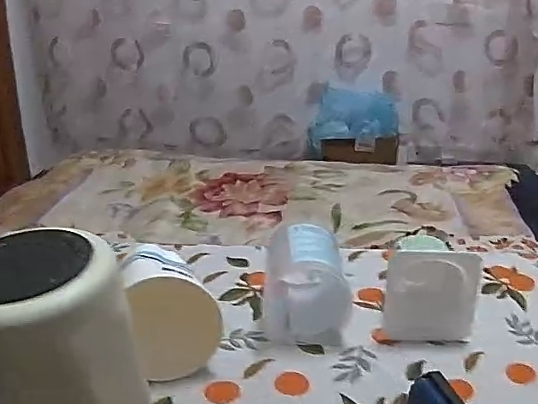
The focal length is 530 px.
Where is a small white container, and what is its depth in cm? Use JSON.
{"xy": [307, 298], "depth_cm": 33.1}
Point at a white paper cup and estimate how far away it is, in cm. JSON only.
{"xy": [174, 313], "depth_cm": 30.3}
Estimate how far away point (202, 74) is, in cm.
219.8
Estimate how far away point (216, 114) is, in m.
2.255
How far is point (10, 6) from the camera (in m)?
2.183
